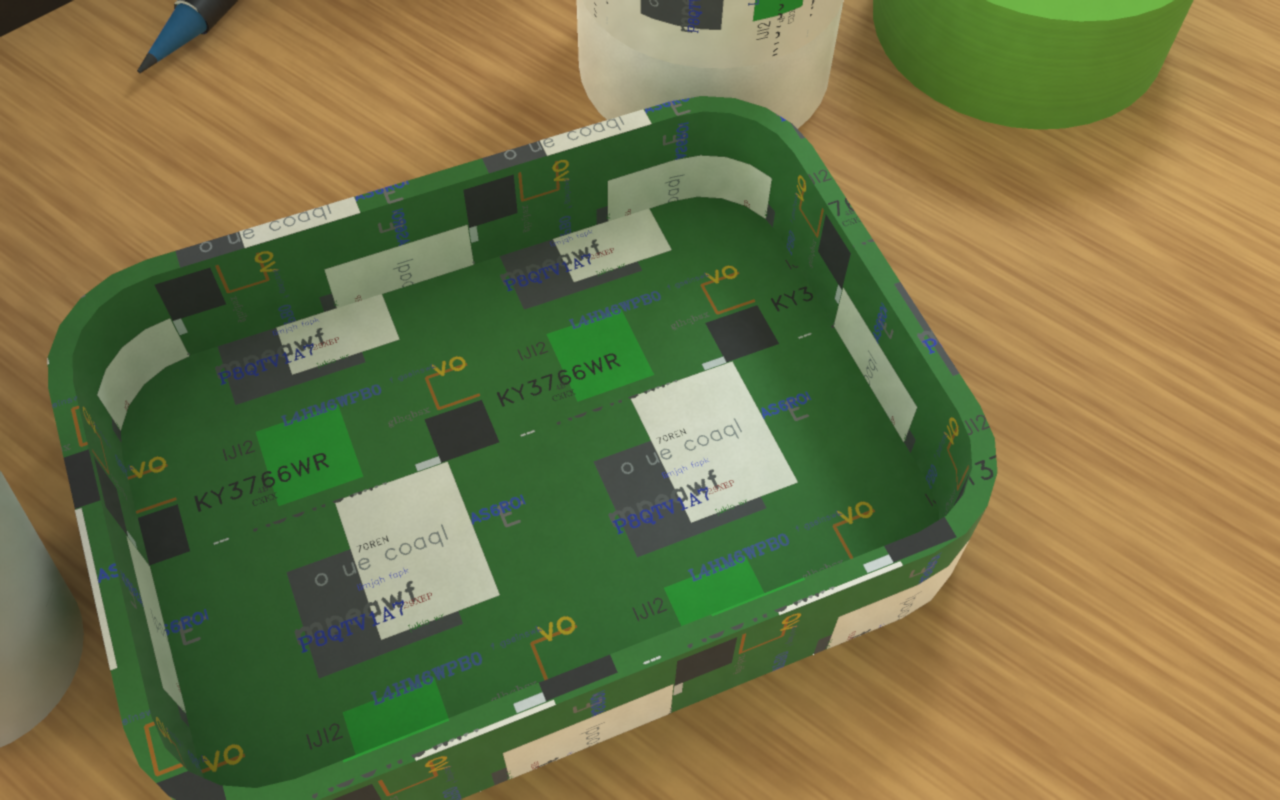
The distance between the lens and point (701,559) is 14.1 inches.
Point (72,783) sits 12.8 inches from the camera.
Looking through the camera, the tray at (505,459) is about 14.7 inches away.
From where the picture was taken, point (809,460) is about 14.7 inches away.
How much farther point (833,293) is than point (825,606) from the camera: 2.9 inches.
Judging by eye, point (284,587) is 13.8 inches from the camera.
Measured from the camera, point (481,671) is 13.4 inches away.
